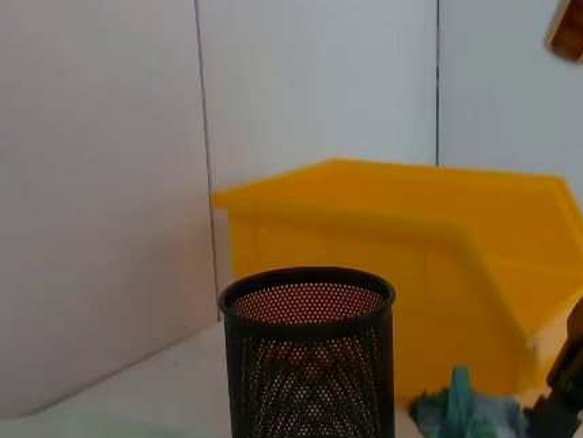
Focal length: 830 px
Give the depth of the pen holder @ <309, 399> relative to the camera.
a: 17.6 cm
b: 75.6 cm
c: 36.5 cm
d: 8.5 cm
Answer: c
Does pixel <518, 19> or pixel <95, 167> sit farther from the camera?
a: pixel <518, 19>
b: pixel <95, 167>
Answer: a
Of pixel <53, 393> and pixel <481, 38>, which sits deeper in the scene?
a: pixel <481, 38>
b: pixel <53, 393>
Answer: a
